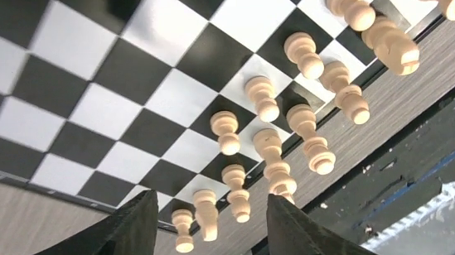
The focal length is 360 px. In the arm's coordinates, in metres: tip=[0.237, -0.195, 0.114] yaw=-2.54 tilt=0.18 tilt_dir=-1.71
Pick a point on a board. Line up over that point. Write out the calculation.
Board: pixel (89, 59)
Where the gripper would land: (193, 92)
Gap right in the picture ~ -0.053 m
Gap up in the picture ~ 0.025 m
Picture right, in the arm's axes = (cos(yaw), sin(yaw)) = (cos(-2.54), sin(-2.54)) = (-0.824, -0.566)
Picture up, in the arm's axes = (-sin(yaw), cos(yaw)) = (0.566, -0.824)
Move = gap right * picture right + gap up * picture up = -0.053 * (-0.824, -0.566) + 0.025 * (0.566, -0.824) = (0.058, 0.009) m
Target = tip + move = (0.237, -0.195) + (0.058, 0.009) = (0.295, -0.186) m
Distance to move = sqrt(0.058**2 + 0.009**2) = 0.059 m
Lined up to begin with (within 0.02 m)? 0.059 >= 0.02, so no
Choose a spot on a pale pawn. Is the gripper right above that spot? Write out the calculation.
Pale pawn: pixel (233, 172)
Where the gripper would land: (193, 92)
Gap right in the picture ~ 0.025 m
Gap up in the picture ~ -0.067 m
Picture right, in the arm's axes = (cos(yaw), sin(yaw)) = (cos(-2.54), sin(-2.54)) = (-0.824, -0.566)
Picture up, in the arm's axes = (-sin(yaw), cos(yaw)) = (0.566, -0.824)
Move = gap right * picture right + gap up * picture up = 0.025 * (-0.824, -0.566) + (-0.067) * (0.566, -0.824) = (-0.059, 0.041) m
Target = tip + move = (0.237, -0.195) + (-0.059, 0.041) = (0.178, -0.154) m
Distance to move = sqrt((-0.059)**2 + 0.041**2) = 0.072 m
Lined up (within 0.02 m)? 0.072 >= 0.02, so no
